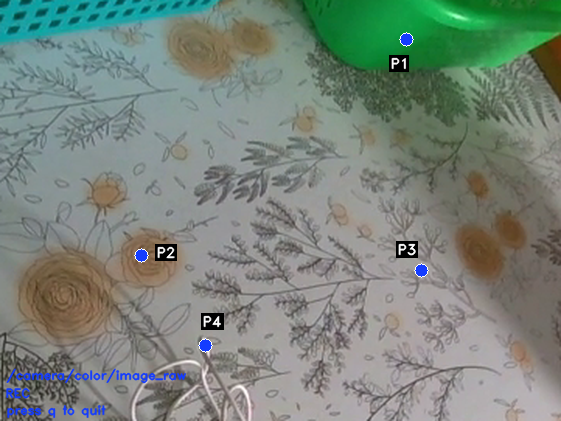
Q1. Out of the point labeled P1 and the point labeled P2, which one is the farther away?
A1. the point labeled P1

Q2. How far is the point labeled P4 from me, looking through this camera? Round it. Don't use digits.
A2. twenty-eight centimetres

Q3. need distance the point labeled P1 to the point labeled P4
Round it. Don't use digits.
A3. twenty-two centimetres

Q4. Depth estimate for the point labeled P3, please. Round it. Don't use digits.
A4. thirty-seven centimetres

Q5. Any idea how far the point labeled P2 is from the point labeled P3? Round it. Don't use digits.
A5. seventeen centimetres

